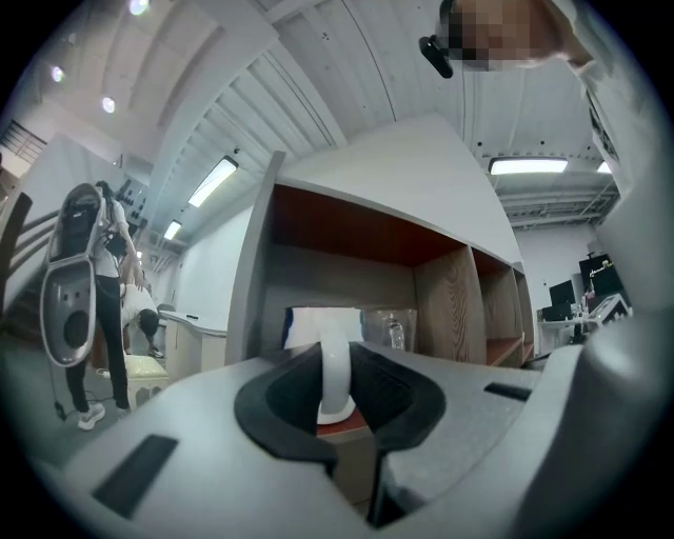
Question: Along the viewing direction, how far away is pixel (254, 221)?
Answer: Seen from the camera, pixel (254, 221) lies at a depth of 4.7 in.

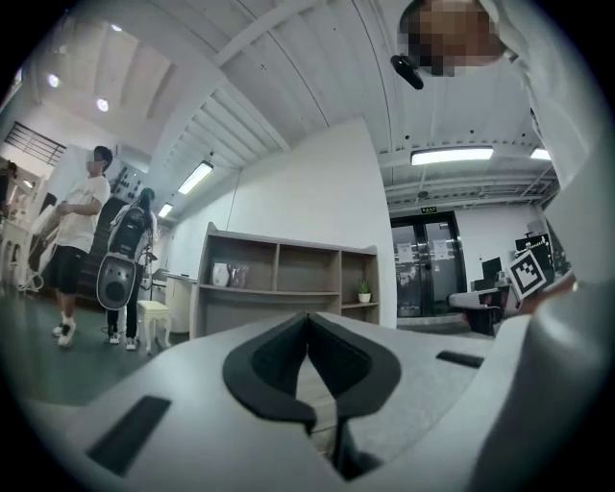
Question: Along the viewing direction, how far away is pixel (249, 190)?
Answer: Seen from the camera, pixel (249, 190) lies at a depth of 75.7 in.

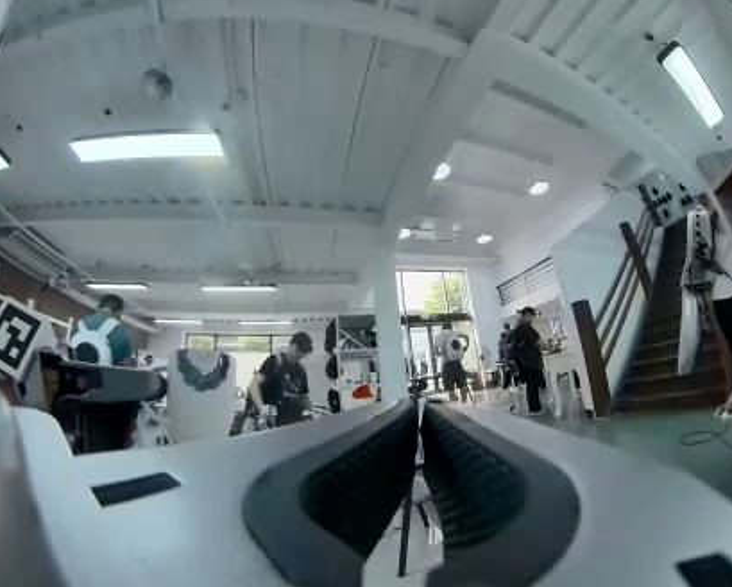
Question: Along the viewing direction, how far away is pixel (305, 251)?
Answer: Seen from the camera, pixel (305, 251) lies at a depth of 153.3 in.

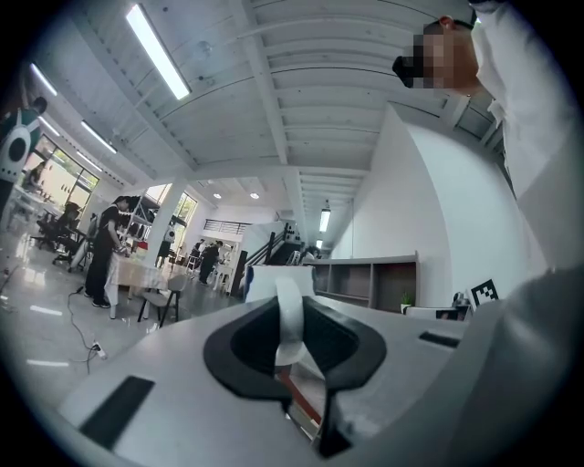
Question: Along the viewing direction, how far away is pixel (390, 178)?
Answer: Seen from the camera, pixel (390, 178) lies at a depth of 46.8 in.

